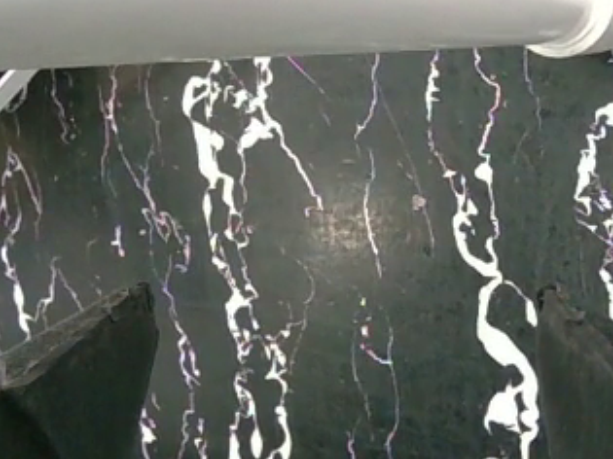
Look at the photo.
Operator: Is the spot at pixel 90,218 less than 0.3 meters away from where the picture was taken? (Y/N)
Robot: N
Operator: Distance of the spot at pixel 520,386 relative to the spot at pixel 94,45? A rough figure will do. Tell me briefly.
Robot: Just about 0.27 meters.
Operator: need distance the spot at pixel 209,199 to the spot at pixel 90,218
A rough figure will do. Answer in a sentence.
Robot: It comes to 0.09 meters.
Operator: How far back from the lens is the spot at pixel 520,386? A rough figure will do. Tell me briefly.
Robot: About 0.33 meters.
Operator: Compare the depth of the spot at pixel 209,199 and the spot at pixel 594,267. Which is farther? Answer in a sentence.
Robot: The spot at pixel 209,199 is more distant.
